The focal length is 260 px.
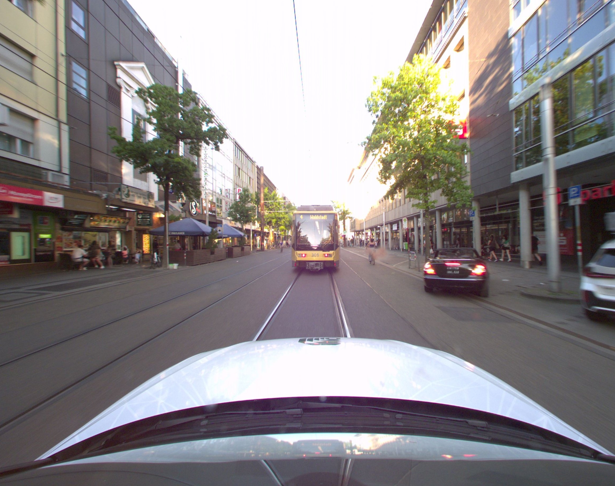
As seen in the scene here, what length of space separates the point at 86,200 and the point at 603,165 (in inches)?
845

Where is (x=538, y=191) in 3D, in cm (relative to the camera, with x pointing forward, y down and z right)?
(1358, -277, 1266)

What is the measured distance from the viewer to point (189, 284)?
32.3ft

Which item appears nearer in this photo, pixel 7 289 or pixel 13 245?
pixel 7 289

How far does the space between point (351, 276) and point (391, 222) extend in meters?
27.0

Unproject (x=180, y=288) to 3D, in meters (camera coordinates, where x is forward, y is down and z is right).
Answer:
(8.82, 1.50, -4.26)

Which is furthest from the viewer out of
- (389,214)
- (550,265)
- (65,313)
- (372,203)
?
(372,203)

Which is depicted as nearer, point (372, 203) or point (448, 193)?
point (448, 193)

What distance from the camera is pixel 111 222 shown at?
16.6m

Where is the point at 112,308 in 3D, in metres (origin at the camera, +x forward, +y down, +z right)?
(6.31, 1.54, -4.62)

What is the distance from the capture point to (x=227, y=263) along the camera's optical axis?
18952mm

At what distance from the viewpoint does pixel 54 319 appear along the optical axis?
5.58m

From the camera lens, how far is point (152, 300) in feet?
23.5

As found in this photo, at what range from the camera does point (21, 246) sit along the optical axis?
12.1 metres

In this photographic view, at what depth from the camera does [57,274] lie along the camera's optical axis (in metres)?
12.3

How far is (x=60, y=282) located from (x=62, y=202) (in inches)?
136

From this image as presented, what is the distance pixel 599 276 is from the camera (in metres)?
4.40

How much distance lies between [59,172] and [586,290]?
20720 mm

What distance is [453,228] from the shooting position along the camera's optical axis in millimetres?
30413

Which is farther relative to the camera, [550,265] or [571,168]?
[571,168]

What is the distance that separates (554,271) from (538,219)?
1052 centimetres

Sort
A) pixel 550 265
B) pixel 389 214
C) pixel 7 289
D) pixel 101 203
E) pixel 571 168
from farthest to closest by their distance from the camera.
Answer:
pixel 389 214
pixel 101 203
pixel 571 168
pixel 7 289
pixel 550 265

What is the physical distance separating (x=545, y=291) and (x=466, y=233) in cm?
1724
